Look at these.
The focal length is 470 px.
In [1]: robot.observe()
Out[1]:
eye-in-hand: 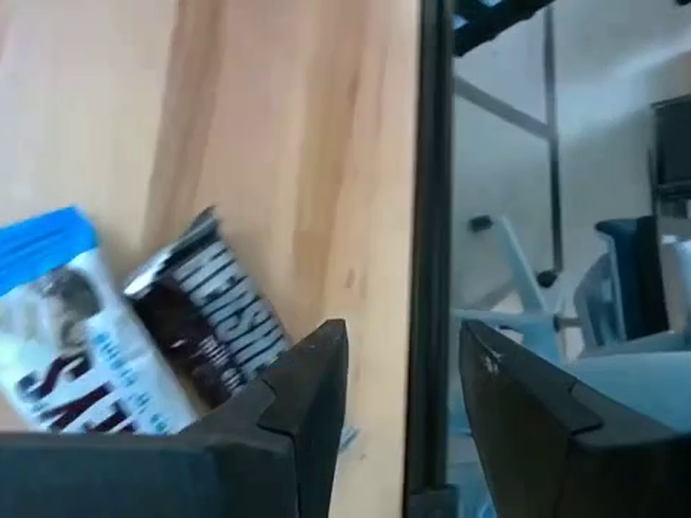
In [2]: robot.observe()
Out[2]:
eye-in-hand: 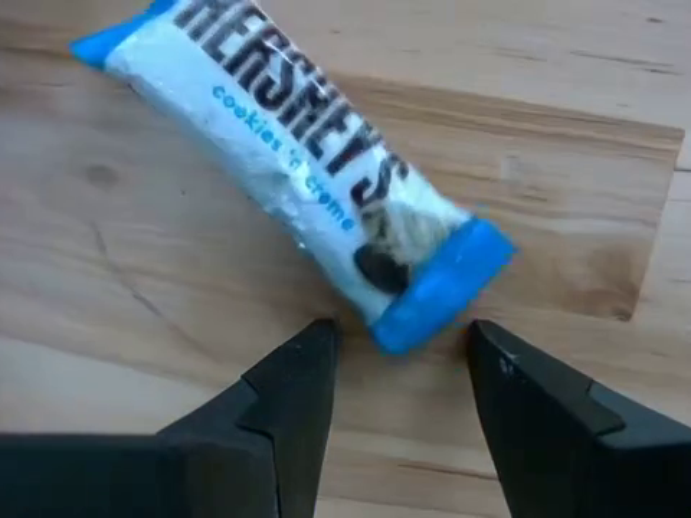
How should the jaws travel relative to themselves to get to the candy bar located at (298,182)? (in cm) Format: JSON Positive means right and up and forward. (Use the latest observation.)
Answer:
{"right_cm": -2.3, "up_cm": 4.0, "forward_cm": -0.9}
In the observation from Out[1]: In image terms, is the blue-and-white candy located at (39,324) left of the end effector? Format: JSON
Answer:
{"answer": true}
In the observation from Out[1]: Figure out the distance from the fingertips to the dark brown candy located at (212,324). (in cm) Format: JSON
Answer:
{"answer_cm": 5.2}
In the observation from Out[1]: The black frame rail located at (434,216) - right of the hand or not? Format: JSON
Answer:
{"answer": true}
